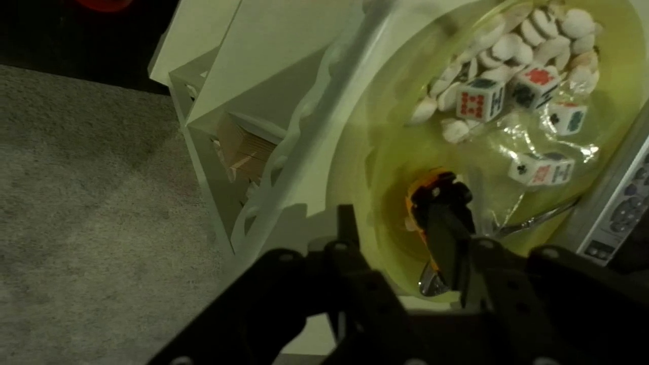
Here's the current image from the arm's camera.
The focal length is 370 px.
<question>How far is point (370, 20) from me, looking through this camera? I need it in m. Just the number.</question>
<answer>0.162</answer>
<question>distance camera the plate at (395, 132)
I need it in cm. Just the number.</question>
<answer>17.6</answer>
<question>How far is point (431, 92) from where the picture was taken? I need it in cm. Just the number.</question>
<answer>16.8</answer>
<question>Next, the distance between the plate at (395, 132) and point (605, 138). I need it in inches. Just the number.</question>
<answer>5.1</answer>
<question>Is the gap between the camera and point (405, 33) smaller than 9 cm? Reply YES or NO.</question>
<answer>NO</answer>
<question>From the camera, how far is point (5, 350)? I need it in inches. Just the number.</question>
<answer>58.1</answer>
